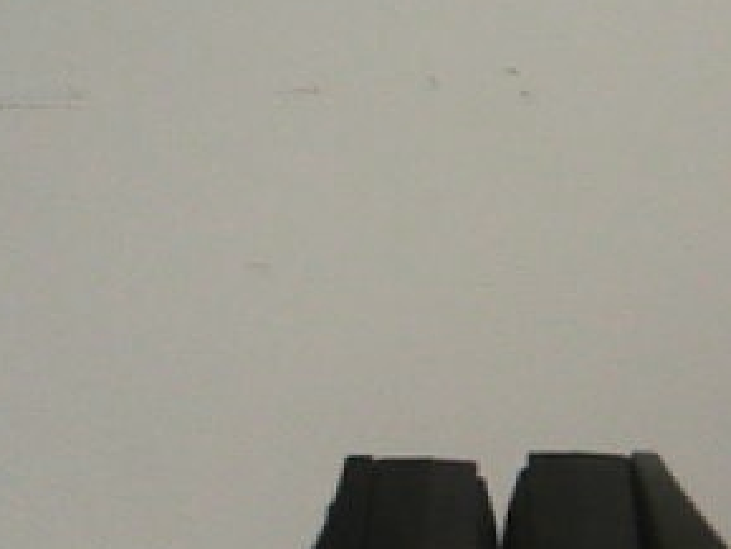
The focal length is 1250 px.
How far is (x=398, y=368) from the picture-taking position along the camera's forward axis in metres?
0.83

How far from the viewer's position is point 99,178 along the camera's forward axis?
2.800 feet

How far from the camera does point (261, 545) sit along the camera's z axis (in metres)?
0.82

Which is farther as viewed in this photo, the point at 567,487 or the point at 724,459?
the point at 724,459

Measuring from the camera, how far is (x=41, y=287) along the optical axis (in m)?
0.85

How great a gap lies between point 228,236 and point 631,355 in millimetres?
278

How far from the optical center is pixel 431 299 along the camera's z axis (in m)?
0.83

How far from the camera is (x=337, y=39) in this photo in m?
0.85

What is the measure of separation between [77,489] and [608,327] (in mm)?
358

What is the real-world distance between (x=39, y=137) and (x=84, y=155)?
3.2 centimetres

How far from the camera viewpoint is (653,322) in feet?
2.68

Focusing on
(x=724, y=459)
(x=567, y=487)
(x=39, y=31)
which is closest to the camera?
(x=567, y=487)

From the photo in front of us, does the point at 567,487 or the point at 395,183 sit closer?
the point at 567,487

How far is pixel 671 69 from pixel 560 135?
90 mm

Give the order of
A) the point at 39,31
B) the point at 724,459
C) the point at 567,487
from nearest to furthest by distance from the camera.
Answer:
1. the point at 567,487
2. the point at 724,459
3. the point at 39,31

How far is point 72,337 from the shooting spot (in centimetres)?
84.4

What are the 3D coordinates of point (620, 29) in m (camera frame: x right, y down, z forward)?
(0.174, -0.168, 0.837)

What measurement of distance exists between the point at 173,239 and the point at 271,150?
87 millimetres

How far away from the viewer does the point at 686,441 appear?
807mm

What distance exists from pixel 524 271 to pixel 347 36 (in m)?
0.20

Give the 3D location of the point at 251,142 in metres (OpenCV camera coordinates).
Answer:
(-0.076, -0.089, 0.849)

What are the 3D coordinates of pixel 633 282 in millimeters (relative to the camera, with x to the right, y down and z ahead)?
(178, 5, 820)
